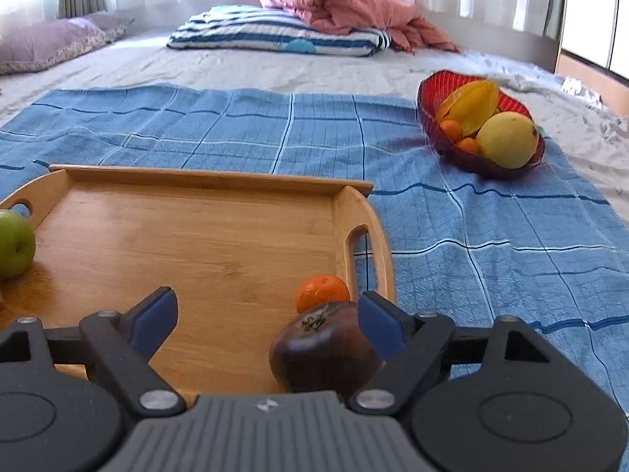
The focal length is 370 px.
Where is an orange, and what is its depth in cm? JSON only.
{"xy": [318, 290], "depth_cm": 23.7}
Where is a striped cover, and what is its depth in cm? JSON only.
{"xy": [224, 27], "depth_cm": 111.1}
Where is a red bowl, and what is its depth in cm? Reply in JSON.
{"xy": [442, 83], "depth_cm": 53.5}
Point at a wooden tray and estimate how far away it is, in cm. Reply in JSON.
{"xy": [232, 240], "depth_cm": 32.2}
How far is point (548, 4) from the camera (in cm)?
119.6
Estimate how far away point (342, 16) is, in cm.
102.2
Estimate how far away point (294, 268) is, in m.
0.294
